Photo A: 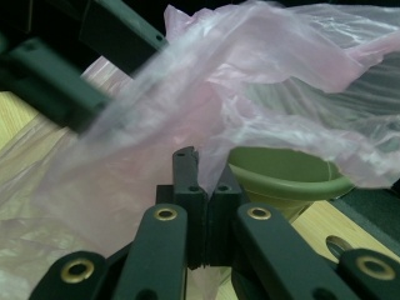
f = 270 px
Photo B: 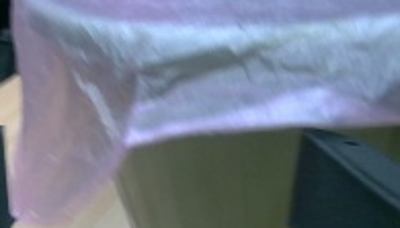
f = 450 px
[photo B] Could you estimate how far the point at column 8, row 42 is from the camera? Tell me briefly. Roughly 235.4 cm.
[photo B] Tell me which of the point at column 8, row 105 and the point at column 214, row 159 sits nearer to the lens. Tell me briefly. Pretty sure it's the point at column 214, row 159.
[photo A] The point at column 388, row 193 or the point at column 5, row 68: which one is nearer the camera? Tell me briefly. The closer one is the point at column 5, row 68.
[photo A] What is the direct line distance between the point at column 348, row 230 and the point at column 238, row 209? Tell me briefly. roughly 47.3 cm
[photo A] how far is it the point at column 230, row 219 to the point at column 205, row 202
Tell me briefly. That's roughly 0.8 cm.
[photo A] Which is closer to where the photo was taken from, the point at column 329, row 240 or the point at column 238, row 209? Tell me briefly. The point at column 238, row 209 is closer to the camera.
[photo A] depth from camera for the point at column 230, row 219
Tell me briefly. 8.0 cm, roughly.
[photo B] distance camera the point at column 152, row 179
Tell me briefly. 16.8 cm from the camera.
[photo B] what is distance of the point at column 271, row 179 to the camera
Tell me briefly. The camera is 14.3 cm from the point at column 271, row 179.
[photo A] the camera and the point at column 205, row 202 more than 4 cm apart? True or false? true
